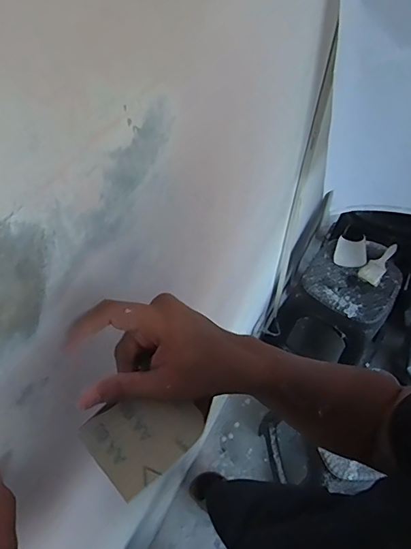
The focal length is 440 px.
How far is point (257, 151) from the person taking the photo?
2.592 ft

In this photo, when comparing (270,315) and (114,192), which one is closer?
(114,192)

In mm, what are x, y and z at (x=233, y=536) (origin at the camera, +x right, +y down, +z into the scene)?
(57, 538, 901)

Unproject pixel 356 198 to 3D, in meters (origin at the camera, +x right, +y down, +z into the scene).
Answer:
(0.360, -0.181, 1.046)

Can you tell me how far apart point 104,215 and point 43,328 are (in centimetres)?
10.0

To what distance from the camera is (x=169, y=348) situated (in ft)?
1.003

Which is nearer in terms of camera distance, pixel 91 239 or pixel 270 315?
pixel 91 239

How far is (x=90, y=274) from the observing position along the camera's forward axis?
36.6 centimetres

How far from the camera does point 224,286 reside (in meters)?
0.964

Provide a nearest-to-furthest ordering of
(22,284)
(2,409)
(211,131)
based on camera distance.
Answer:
(22,284) < (2,409) < (211,131)

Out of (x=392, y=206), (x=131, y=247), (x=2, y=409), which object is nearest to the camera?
(x=2, y=409)

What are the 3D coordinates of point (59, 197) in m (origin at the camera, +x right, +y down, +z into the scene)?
(-0.097, -0.051, 0.291)

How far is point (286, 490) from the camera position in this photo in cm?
75.9

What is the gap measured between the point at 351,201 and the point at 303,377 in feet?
2.528

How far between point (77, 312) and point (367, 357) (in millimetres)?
1499

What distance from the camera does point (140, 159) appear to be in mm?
365

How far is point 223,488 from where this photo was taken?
976 mm

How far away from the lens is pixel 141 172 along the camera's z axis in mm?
376

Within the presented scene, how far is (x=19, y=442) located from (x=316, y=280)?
1.130m

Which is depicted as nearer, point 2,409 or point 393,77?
point 2,409

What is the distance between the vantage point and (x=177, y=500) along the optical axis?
141.6 cm

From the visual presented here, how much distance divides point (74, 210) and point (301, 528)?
67.5 centimetres

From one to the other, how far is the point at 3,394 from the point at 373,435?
0.333 metres
